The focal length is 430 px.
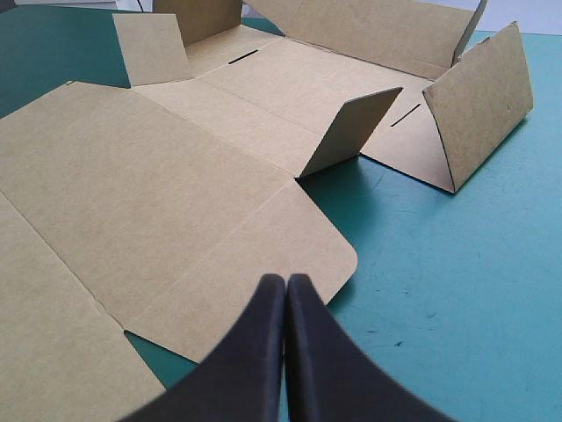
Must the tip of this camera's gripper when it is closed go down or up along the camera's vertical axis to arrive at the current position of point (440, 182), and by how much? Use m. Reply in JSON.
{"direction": "up", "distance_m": 0.040}

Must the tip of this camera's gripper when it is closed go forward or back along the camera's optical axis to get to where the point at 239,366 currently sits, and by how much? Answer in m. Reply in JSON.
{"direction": "back", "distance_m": 0.047}

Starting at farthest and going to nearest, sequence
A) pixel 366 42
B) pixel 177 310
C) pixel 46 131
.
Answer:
pixel 366 42 > pixel 46 131 > pixel 177 310

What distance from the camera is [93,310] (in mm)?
319

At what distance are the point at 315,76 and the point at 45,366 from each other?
1.481ft

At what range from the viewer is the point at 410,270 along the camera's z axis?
332 millimetres

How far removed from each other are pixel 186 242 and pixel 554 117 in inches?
16.28

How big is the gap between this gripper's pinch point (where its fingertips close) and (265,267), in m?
0.217

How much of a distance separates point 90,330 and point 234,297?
10.3 centimetres

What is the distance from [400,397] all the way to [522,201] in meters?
0.371

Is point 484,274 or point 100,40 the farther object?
point 100,40

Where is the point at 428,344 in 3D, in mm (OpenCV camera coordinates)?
(97, 100, 286)

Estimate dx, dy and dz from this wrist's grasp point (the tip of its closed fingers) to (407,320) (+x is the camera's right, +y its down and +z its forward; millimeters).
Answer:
(86, 57, 178)

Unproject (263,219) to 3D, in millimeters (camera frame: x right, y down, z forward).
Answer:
(-14, 25, 380)

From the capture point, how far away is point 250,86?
57.4cm

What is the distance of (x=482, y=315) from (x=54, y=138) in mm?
466

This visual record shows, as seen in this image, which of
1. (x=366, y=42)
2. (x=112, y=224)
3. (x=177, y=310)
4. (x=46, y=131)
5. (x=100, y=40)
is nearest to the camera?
(x=177, y=310)

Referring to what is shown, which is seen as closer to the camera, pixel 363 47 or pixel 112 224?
pixel 112 224

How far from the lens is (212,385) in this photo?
0.068m

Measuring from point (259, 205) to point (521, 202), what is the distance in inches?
9.01

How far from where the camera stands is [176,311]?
12.37 inches

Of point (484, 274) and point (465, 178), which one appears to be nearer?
point (484, 274)

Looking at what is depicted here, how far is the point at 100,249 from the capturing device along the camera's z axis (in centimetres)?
36.4

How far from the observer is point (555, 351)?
27.8 cm

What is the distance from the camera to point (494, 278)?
32.2cm

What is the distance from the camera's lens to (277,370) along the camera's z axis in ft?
0.255

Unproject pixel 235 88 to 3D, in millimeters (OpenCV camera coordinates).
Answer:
(-58, -135, 572)
